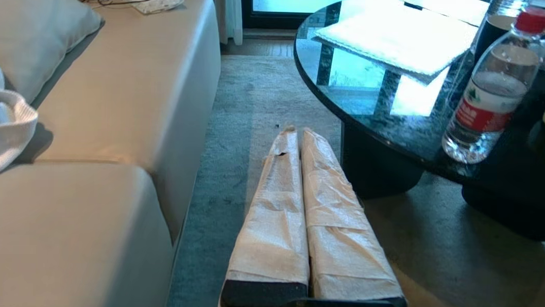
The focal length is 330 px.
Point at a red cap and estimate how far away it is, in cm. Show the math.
Location: (535, 18)
Opposite edges: (530, 32), (537, 7)
Apparent size = √((537 - 530)² + (32 - 7)²) = 26 px
Actual size ≈ 3.1 cm
Distance from the camera = focal length × actual size / apparent size = 330 × 3.1 / 26 = 39.3 cm
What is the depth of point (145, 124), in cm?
59.6
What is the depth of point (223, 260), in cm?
88.3
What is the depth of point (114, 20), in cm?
87.6
